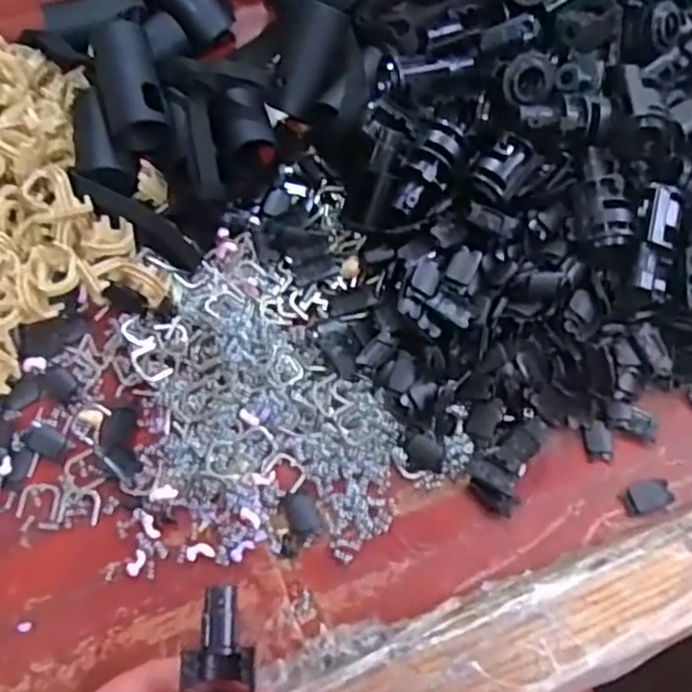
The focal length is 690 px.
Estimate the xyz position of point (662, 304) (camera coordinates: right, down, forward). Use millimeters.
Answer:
(158, -20, 343)

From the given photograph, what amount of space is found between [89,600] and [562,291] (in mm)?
263

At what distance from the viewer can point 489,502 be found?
325 mm

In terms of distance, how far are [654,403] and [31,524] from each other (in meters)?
0.309

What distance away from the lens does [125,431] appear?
340mm

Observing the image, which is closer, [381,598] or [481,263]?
[381,598]

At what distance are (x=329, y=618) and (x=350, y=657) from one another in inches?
0.73

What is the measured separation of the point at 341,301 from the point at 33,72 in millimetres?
226

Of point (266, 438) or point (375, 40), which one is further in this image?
point (375, 40)

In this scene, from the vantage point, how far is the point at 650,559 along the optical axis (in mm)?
302

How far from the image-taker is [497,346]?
32.5cm

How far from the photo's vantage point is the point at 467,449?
33.0cm

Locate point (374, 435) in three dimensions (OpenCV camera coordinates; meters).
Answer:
(0.014, 0.043, 0.329)

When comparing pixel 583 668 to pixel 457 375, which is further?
pixel 457 375

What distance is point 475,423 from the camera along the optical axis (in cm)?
33.4

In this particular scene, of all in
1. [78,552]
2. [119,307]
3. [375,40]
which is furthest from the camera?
[375,40]

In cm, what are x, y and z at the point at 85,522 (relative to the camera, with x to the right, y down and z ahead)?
(-12.3, 8.3, 32.5)

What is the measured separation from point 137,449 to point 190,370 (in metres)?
0.046

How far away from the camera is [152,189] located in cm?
38.4

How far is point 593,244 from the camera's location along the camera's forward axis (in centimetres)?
32.8

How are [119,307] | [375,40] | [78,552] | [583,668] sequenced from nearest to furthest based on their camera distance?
[583,668], [78,552], [119,307], [375,40]

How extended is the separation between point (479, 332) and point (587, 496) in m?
0.094

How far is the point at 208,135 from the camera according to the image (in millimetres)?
368
